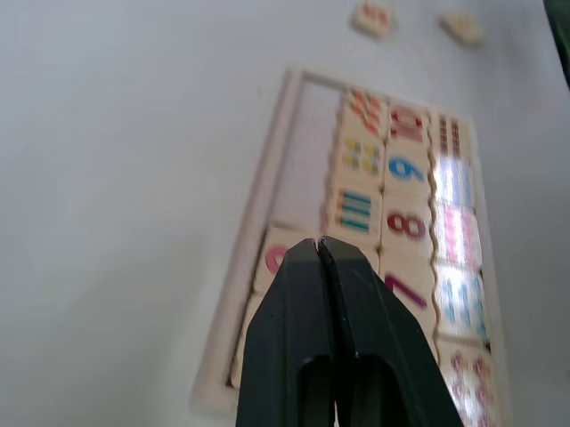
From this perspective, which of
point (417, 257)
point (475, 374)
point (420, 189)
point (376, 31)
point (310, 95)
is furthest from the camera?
point (376, 31)

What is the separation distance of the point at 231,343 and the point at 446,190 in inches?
5.65

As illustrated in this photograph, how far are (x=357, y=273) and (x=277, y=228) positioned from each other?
0.309ft

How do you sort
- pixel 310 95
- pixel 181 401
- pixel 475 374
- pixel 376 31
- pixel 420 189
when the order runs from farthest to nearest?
1. pixel 376 31
2. pixel 310 95
3. pixel 420 189
4. pixel 475 374
5. pixel 181 401

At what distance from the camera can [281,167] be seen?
0.187m

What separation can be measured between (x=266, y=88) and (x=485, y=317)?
173 millimetres

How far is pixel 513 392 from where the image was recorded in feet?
0.500

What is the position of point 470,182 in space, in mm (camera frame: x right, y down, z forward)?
(110, -18, 207)

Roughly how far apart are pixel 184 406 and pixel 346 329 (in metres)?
0.091

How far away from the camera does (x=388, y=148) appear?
0.205m

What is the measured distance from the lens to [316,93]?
22.1 cm

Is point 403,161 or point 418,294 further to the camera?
point 403,161

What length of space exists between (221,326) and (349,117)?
0.141 metres

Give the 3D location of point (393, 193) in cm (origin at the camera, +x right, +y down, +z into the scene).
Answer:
(5.8, -1.0, 18.9)

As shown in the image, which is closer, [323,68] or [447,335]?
[447,335]

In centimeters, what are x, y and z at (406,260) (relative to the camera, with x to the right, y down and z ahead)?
(5.9, 2.3, 17.0)

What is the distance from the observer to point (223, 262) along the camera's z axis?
6.08 inches

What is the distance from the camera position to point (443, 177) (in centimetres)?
20.3

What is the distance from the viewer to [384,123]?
0.215m

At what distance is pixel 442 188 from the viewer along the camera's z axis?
19.9cm

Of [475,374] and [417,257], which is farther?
[417,257]

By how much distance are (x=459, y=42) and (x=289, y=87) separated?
17.2cm

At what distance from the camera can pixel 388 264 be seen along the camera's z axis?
0.547 feet
